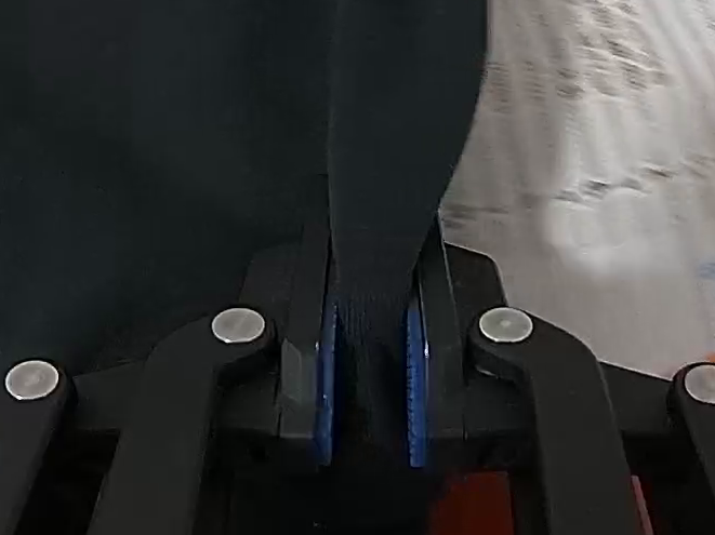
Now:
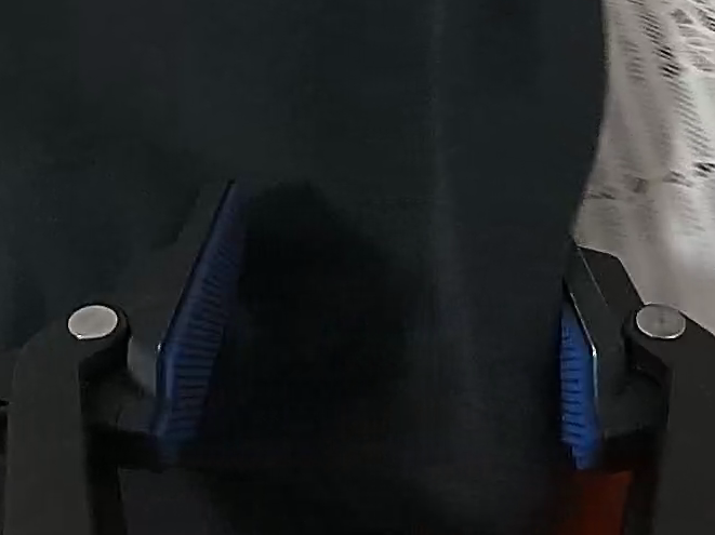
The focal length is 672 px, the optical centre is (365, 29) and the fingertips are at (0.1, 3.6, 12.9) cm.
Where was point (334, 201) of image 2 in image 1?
[230, 195]
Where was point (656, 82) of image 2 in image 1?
[552, 102]
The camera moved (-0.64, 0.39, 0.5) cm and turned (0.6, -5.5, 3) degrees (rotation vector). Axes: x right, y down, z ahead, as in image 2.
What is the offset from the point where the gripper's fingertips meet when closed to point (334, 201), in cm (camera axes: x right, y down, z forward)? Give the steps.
Same point in image 1: (230, 195)
Lens distortion: too large to triangulate
Depth ≈ 11.8 cm
Right of the camera = (x − centre x) × depth ÷ focal length = (334 − 365) × 11.8 ÷ 672 = -0.5 cm
Down from the camera = (y − centre y) × depth ÷ focal length = (201 − 29) × 11.8 ÷ 672 = 3.0 cm
Offset = (right, down, depth) − fingertips = (-0.5, 3.0, 11.8) − (0.1, 3.6, 12.9) = (-0.6, -0.6, -1.1) cm
Between the fingers? yes
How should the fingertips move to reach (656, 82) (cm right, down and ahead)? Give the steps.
Same point in image 1: (552, 102)
Lens distortion: too large to triangulate
Depth ≈ 14.1 cm
Right of the camera ≈ 6.5 cm
Down from the camera ≈ 1.2 cm
Offset = (right, down, depth) − fingertips = (6.5, 1.2, 14.1) − (0.1, 3.6, 12.9) = (6.4, -2.4, 1.2) cm
Between the fingers? no
